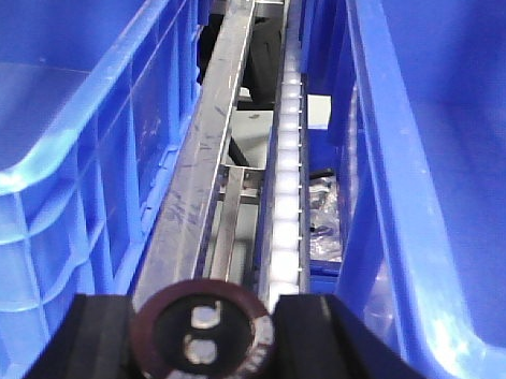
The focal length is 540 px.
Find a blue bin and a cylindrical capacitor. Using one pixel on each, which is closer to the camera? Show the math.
Blue bin: at (29, 88), depth ≈ 59.5 cm
Cylindrical capacitor: at (201, 335), depth ≈ 9.8 cm
Compare the depths: 9.8 < 59.5
Closer to the camera: cylindrical capacitor
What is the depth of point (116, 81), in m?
0.277
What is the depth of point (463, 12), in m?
0.509
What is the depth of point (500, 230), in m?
0.431
